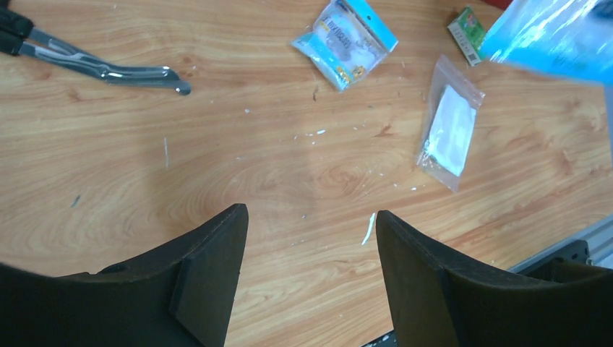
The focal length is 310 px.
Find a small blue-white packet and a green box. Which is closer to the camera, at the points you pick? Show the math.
Small blue-white packet: at (350, 41), depth ≈ 28.6 cm
Green box: at (465, 28), depth ≈ 35.6 cm
Depths: 28.6 < 35.6
Answer: small blue-white packet
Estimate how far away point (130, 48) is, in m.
0.220
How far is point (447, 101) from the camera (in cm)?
35.2
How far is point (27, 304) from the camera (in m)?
0.040
